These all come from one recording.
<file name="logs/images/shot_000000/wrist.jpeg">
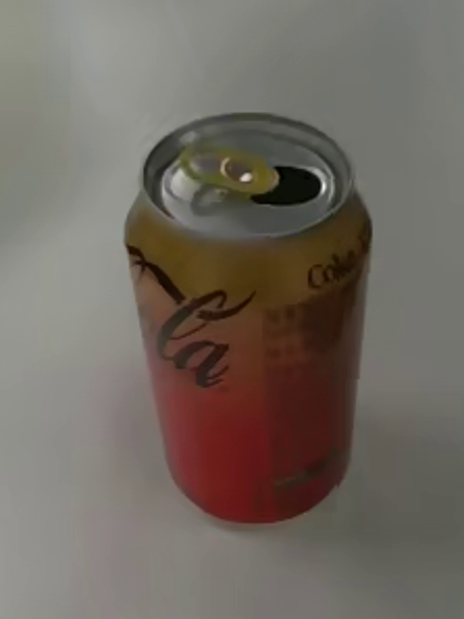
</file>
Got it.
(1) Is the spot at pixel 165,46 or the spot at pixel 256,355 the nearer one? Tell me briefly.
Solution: Looks like the spot at pixel 256,355.
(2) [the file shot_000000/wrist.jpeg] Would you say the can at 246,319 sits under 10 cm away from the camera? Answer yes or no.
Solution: No.
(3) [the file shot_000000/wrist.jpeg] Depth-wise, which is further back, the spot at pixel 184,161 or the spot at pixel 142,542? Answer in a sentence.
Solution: That would be the spot at pixel 142,542.
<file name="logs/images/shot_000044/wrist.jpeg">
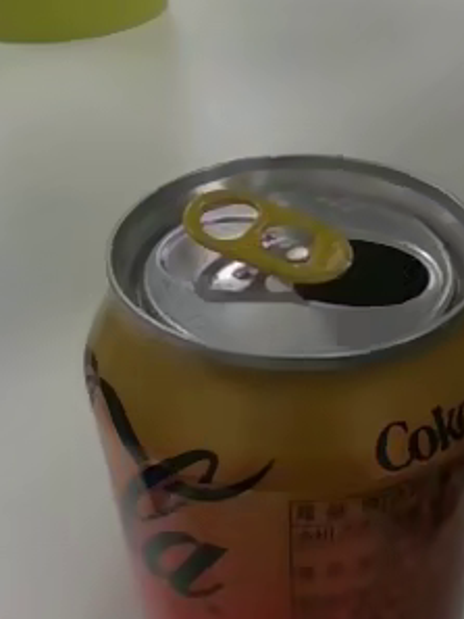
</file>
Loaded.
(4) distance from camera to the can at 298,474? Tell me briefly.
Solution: Somewhere near 10.2 cm.
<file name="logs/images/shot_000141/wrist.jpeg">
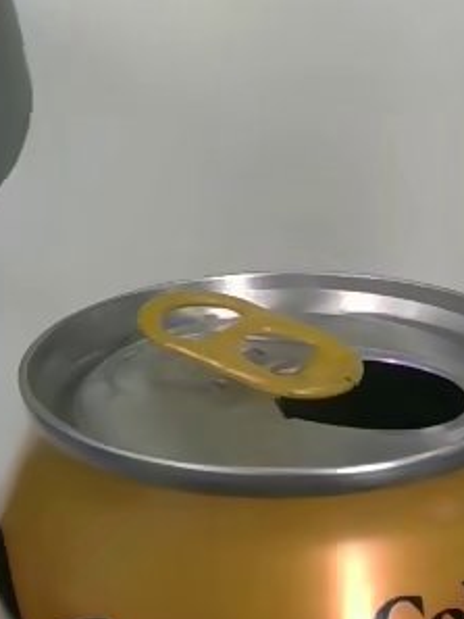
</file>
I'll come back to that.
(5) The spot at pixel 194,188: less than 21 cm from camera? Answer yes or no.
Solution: No.
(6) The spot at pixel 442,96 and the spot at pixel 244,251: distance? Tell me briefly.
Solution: Best guess: 14.1 cm.
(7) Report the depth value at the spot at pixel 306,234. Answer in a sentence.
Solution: Its depth is about 42.2 cm.
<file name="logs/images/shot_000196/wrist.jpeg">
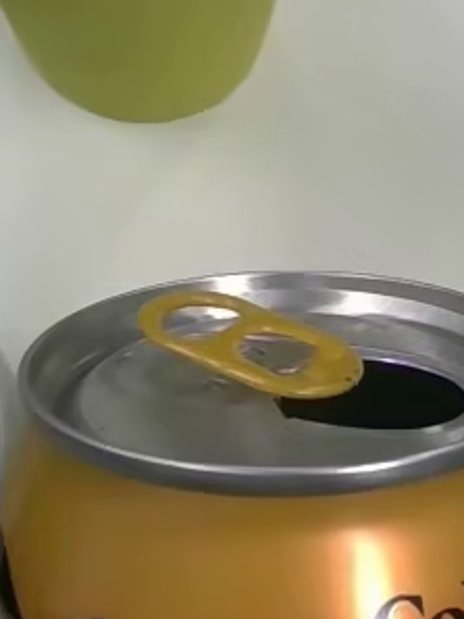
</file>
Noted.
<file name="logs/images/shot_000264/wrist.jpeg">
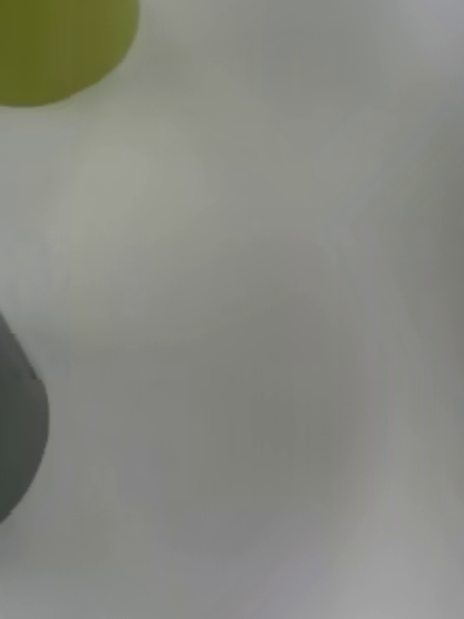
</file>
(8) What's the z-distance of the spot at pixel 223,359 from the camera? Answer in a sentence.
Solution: I'd estimate 52.0 cm.
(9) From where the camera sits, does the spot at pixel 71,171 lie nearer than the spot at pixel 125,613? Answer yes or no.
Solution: No.
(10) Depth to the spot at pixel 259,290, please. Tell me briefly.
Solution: Close to 53.8 cm.
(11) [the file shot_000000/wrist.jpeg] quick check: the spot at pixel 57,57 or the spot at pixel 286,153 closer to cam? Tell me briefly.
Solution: Looks like the spot at pixel 286,153.
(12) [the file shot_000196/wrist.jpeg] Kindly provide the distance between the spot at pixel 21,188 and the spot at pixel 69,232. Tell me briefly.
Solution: Just about 4.0 cm.
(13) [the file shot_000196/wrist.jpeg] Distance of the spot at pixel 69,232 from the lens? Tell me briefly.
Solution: 50.7 cm.
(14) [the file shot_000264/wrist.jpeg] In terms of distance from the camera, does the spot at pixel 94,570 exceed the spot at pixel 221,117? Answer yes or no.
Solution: No.
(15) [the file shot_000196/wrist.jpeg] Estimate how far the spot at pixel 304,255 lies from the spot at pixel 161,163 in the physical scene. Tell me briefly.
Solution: Around 10.6 cm, point to point.
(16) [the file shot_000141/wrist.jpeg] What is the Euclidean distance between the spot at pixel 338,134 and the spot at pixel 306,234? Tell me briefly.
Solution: Around 6.0 cm, point to point.
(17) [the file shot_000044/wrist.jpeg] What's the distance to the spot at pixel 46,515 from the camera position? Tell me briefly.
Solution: 24.3 cm from the camera.
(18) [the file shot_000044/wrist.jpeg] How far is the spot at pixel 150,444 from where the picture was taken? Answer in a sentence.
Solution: I'd say 10.9 cm.
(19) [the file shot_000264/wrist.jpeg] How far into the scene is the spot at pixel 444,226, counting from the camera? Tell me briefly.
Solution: Looks like 54.4 cm.
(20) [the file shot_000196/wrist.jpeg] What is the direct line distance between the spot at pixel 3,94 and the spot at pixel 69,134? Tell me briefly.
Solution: Roughly 4.8 cm in a straight line.
